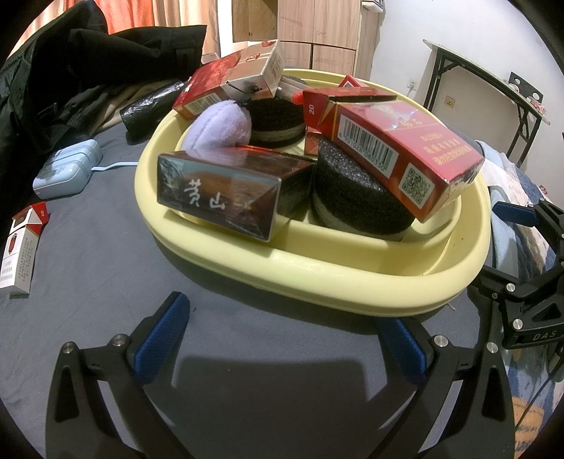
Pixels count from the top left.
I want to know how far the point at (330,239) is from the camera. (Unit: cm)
7.9 centimetres
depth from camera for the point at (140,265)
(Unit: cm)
11.5 centimetres
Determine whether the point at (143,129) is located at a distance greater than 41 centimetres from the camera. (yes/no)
no
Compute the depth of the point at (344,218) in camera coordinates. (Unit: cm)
9.5 centimetres
